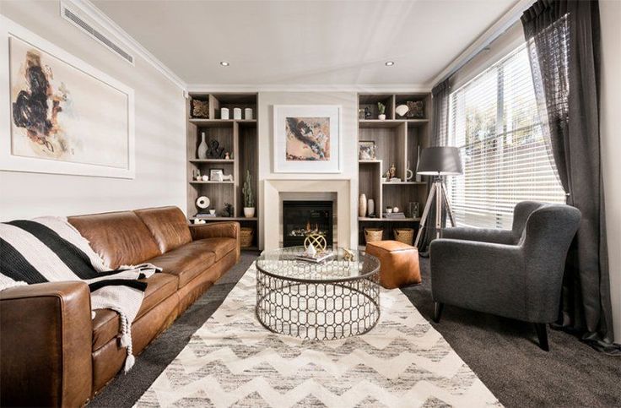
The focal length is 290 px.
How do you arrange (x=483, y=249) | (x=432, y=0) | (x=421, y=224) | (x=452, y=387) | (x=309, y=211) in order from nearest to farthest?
(x=452, y=387) < (x=483, y=249) < (x=432, y=0) < (x=421, y=224) < (x=309, y=211)

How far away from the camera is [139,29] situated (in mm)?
2922

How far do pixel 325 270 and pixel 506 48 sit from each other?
282cm

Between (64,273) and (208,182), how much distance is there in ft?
10.3

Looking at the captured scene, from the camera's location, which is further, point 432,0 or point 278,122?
point 278,122

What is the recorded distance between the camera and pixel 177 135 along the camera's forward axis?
4246 mm

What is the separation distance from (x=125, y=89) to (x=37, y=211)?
5.08 feet

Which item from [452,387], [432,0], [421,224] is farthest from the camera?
[421,224]

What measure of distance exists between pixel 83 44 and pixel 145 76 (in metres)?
0.94

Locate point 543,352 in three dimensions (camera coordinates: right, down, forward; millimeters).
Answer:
(1369, 871, 1708)

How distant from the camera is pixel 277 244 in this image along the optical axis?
178 inches

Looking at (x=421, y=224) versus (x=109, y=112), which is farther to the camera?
(x=421, y=224)

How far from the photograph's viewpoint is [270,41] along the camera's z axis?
124 inches

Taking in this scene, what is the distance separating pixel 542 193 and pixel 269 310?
7.86ft

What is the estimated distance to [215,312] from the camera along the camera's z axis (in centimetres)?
223

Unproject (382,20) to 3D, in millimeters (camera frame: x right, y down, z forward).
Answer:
(683, -1733, 2756)

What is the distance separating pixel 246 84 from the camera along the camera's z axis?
4.39 m

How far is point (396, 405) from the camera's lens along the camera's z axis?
1280mm

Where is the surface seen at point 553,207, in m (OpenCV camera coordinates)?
(1.43, 0.02, 1.71)

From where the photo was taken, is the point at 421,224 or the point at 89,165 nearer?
the point at 89,165

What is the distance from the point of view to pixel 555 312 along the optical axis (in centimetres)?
173

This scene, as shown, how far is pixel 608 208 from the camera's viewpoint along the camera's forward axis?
1828 millimetres

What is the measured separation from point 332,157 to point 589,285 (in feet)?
10.7
